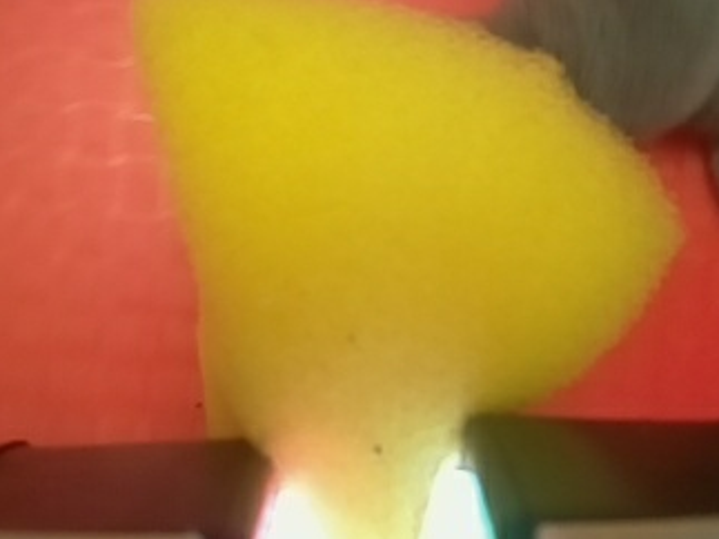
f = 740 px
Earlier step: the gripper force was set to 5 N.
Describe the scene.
A yellow, foam-like object fills the middle of this blurry close-up, lying against a red surface. A grey rounded shape is at the upper right. Dark gripper parts and bright glare show along the bottom edge.
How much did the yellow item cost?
Can't tell from the photo.
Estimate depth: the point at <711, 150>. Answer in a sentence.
It's 13.6cm away.
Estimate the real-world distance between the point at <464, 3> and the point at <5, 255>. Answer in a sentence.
I'd say 9.0cm.
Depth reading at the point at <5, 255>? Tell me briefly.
12.1cm from the camera.
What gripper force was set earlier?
5 N
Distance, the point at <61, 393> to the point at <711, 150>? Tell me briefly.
roughly 12.5cm
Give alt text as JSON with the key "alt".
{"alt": "Blurry close-up of a yellow, foam-like object on a red surface, with dark gripper parts at the bottom edge"}
